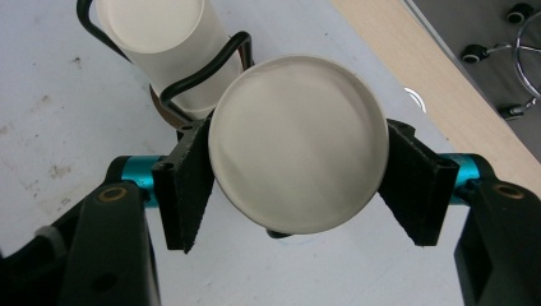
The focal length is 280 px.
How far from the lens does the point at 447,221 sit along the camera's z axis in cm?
28.4

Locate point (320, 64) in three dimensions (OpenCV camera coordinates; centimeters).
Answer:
(1.7, -3.0, 9.5)

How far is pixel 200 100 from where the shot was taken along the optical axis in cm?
20.4

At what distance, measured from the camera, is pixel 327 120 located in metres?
0.096

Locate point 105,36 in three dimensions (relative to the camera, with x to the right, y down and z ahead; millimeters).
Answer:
(-111, -79, 186)

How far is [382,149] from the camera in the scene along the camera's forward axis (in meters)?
0.094

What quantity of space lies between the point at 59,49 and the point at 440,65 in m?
0.418

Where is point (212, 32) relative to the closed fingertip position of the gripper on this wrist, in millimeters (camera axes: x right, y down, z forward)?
(-41, -74, 42)

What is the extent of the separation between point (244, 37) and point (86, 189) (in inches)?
9.05

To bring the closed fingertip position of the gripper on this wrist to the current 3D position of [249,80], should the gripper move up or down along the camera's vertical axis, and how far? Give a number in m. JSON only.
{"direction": "up", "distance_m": 0.032}

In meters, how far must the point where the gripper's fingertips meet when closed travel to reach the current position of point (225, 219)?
0.186

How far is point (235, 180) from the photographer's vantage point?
0.312 feet

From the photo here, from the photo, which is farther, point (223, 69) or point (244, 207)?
point (223, 69)

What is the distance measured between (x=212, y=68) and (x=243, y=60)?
4.4cm

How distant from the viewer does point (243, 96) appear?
9.7 centimetres

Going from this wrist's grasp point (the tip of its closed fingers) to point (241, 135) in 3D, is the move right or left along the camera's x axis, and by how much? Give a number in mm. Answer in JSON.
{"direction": "left", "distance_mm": 19}

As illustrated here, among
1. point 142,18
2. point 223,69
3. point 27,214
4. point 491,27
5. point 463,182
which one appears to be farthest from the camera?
point 491,27

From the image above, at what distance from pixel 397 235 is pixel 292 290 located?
120mm

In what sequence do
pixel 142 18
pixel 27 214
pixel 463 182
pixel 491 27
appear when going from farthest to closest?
pixel 491 27 → pixel 27 214 → pixel 142 18 → pixel 463 182

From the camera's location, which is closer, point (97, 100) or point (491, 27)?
point (97, 100)

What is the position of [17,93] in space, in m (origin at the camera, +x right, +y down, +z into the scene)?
(-0.259, -0.060, 0.282)

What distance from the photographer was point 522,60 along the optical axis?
0.979 meters

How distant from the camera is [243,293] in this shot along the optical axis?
275 mm

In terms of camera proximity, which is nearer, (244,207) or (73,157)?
(244,207)

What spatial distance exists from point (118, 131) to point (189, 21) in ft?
0.619

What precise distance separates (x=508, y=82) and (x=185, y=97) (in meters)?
1.223

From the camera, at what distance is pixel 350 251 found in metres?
0.280
